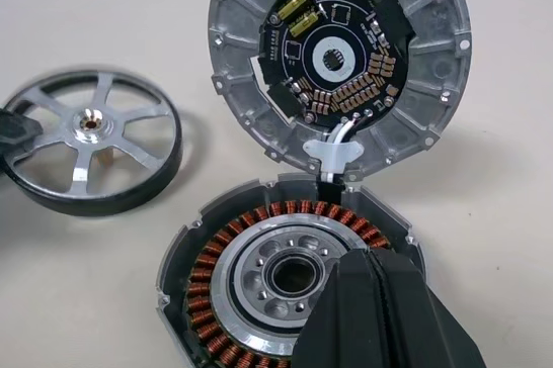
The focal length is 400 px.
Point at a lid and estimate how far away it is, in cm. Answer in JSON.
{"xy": [340, 71], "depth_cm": 14.7}
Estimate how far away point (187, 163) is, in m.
0.215
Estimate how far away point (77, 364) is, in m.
0.148
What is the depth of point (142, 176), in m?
0.208
